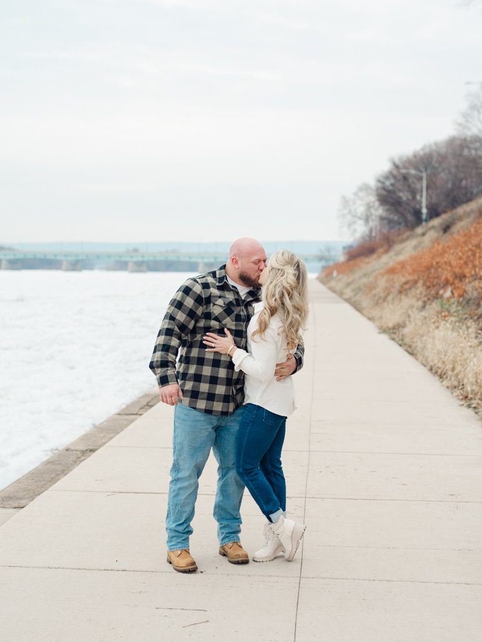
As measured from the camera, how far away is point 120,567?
12.2ft

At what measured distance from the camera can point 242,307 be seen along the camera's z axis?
3.74 m

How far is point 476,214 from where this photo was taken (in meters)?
25.9

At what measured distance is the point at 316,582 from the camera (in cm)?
359

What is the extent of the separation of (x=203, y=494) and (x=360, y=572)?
169cm

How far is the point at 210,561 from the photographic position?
3.85 meters

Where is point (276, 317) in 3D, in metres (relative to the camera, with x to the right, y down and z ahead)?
(0.20, -0.02, 3.53)

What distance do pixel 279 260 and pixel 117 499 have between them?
8.06 ft

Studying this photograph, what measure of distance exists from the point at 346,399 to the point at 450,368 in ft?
6.83

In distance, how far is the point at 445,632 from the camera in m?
3.09

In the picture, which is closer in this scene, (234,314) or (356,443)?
(234,314)

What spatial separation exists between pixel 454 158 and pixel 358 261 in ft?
33.7

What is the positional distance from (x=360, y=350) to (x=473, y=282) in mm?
2879

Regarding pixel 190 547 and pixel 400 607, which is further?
pixel 190 547

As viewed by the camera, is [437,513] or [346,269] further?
[346,269]

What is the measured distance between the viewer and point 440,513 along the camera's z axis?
462cm

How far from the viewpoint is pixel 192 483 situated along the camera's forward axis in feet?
12.1

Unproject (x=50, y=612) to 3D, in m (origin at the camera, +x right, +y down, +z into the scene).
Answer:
(-0.96, 1.47, 3.23)

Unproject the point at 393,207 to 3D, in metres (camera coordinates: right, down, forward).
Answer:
(11.37, -8.46, 47.59)

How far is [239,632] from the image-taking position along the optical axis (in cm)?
306

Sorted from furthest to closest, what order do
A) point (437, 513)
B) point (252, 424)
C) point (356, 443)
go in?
1. point (356, 443)
2. point (437, 513)
3. point (252, 424)

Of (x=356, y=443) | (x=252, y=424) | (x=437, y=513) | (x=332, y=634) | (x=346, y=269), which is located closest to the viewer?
(x=332, y=634)

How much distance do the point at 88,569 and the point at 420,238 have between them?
3093 cm
